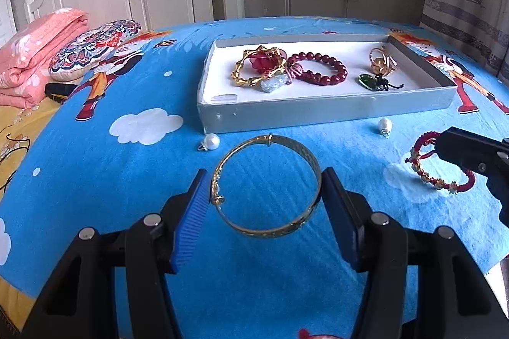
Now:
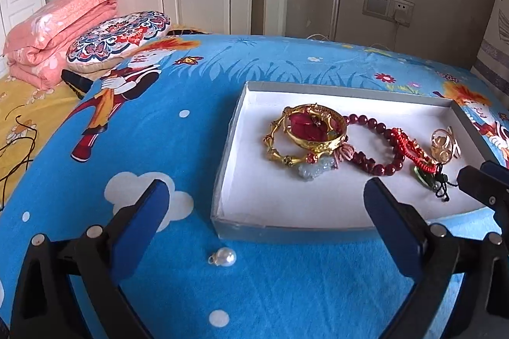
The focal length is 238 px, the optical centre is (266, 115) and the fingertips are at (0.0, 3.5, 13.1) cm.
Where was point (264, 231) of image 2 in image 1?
[239, 109]
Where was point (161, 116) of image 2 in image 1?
[150, 78]
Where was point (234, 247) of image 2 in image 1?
[218, 138]
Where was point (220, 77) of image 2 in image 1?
[193, 49]
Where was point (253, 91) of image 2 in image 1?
[220, 47]
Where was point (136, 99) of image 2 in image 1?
[126, 73]
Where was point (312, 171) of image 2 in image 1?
[271, 83]
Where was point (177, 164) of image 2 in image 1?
[167, 101]
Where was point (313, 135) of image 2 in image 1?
[268, 65]
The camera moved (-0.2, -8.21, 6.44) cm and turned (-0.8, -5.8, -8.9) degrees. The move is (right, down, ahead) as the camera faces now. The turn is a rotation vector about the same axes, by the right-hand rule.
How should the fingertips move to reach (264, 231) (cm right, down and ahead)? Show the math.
In image 1: (239, 109)
Lens distortion: too large to triangulate
Depth ≈ 13.7 cm
Right of the camera ≈ -0.1 cm
Down from the camera ≈ 7.3 cm
Offset = (right, down, depth) − fingertips = (-0.1, 7.3, 13.7) − (0.0, 3.5, 13.1) = (-0.1, 3.8, 0.6) cm
Would closing now pinch that exact spot? no
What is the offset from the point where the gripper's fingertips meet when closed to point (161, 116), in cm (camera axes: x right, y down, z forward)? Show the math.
In image 1: (150, 78)
Lens distortion: too large to triangulate
Depth ≈ 26.5 cm
Right of the camera ≈ -12.6 cm
Down from the camera ≈ 0.1 cm
Offset = (right, down, depth) − fingertips = (-12.6, 0.1, 26.5) − (0.0, 3.5, 13.1) = (-12.6, -3.4, 13.4) cm
Would closing now pinch that exact spot? no
